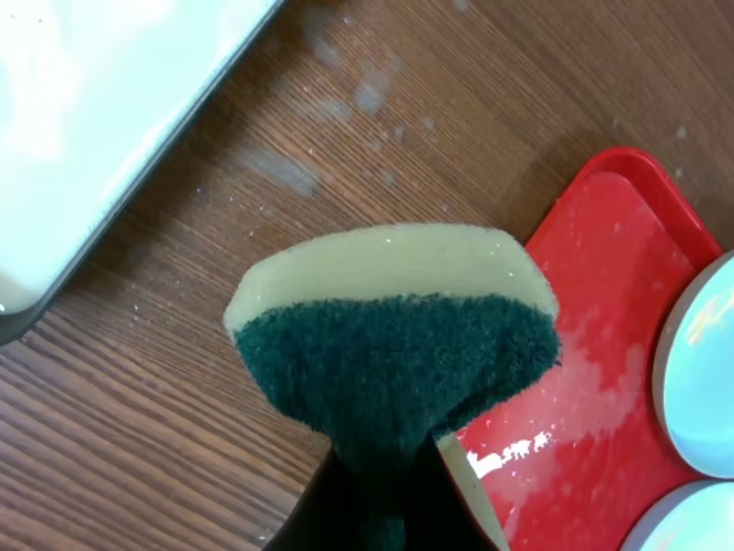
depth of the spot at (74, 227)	222 mm
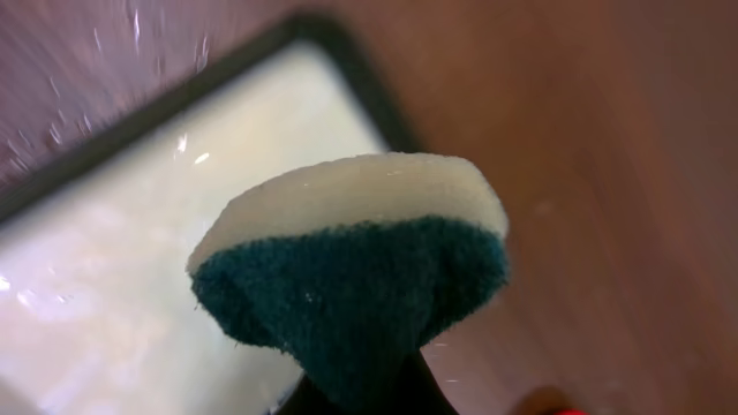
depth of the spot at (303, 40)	222 mm
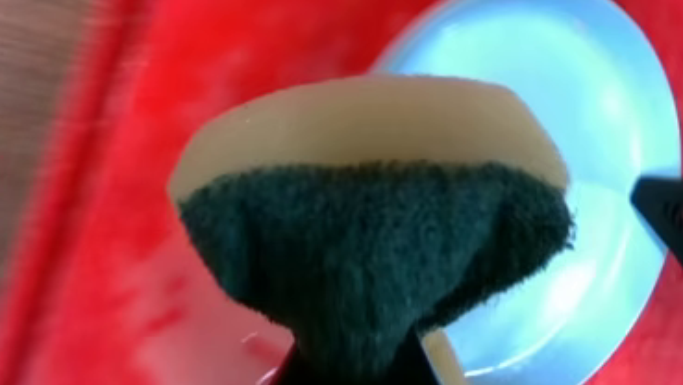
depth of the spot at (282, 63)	205 mm
